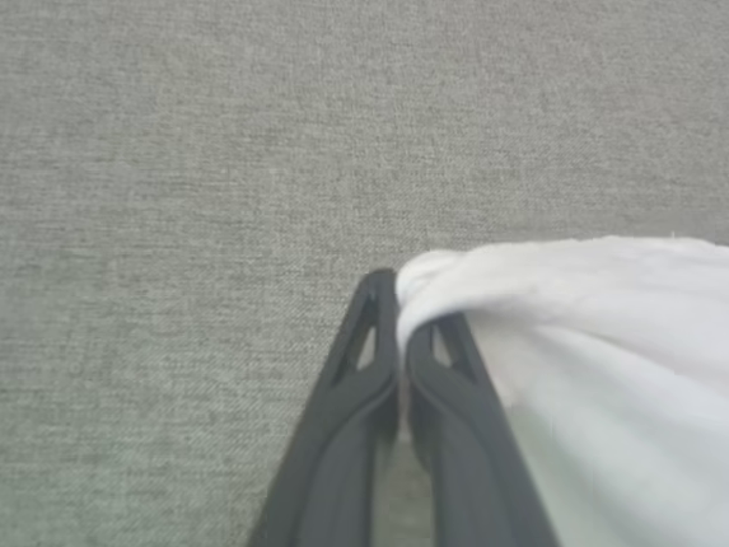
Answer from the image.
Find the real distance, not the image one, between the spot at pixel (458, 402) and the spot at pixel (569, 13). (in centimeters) 20.6 centimeters
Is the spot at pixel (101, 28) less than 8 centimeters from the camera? No
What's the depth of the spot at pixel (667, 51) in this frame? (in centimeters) 22.4 centimeters
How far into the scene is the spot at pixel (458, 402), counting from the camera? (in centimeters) 7.6 centimeters
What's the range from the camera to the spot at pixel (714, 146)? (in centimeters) 20.0 centimeters
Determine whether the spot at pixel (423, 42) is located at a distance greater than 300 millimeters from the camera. No
